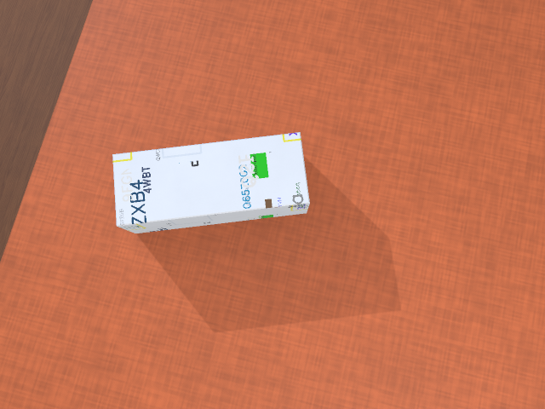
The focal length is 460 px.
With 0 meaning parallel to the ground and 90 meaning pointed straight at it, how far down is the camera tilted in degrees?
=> 79
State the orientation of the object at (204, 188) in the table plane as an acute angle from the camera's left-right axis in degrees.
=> 7
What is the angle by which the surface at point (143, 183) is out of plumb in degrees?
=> 90
